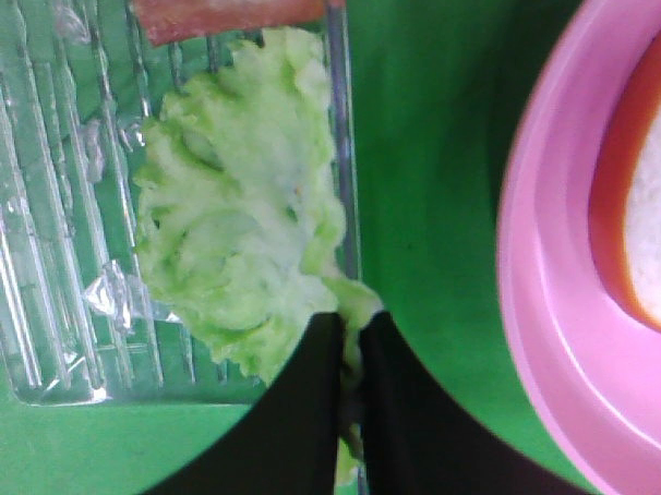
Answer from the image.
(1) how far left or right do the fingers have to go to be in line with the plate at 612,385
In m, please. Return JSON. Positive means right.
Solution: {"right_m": 0.081}
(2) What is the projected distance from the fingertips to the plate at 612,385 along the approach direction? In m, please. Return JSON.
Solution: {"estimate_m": 0.032}
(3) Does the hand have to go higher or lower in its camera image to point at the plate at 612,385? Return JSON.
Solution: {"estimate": "down"}
